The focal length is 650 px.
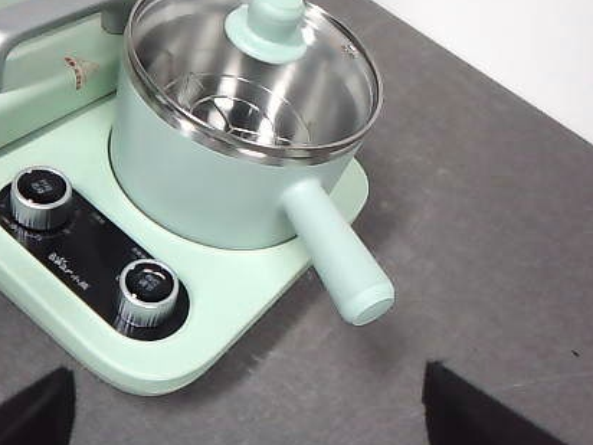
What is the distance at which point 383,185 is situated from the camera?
0.574 meters

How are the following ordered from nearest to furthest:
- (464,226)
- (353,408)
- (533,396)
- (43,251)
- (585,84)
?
(43,251) → (353,408) → (533,396) → (464,226) → (585,84)

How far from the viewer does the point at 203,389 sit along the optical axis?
0.397 metres

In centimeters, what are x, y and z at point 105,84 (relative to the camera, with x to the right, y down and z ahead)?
(-13.0, -9.4, 43.5)

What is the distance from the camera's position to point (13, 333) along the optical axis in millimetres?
377

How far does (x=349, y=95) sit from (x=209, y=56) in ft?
0.292

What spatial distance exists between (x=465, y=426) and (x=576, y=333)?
1.582 feet

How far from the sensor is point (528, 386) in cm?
48.7

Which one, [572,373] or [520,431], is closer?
[520,431]

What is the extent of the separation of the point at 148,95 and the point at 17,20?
0.094 meters

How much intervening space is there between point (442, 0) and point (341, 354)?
46.0cm

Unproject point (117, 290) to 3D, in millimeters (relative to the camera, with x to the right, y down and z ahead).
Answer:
(-98, 37, 350)

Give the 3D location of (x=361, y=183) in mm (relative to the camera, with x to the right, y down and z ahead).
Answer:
(48, -28, 479)

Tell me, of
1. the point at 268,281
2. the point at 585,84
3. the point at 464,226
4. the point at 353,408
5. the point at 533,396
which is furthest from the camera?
the point at 585,84

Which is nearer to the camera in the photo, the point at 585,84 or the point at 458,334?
the point at 458,334

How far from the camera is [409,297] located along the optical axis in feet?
1.649

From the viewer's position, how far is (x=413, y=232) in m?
0.550

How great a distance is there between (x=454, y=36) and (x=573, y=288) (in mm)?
324

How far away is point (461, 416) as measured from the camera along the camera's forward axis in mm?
103

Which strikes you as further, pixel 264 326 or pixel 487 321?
pixel 487 321

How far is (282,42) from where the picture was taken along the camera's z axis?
364 mm

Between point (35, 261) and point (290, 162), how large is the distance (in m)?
0.150

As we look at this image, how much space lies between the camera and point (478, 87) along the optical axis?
724 mm
